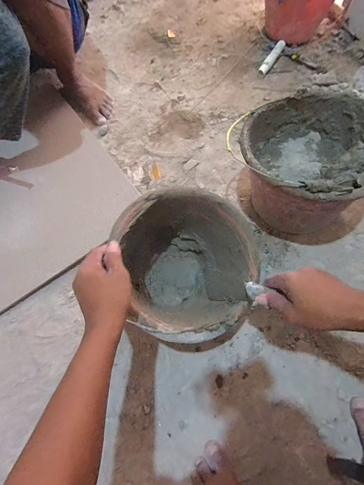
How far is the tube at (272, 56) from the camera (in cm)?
86.8
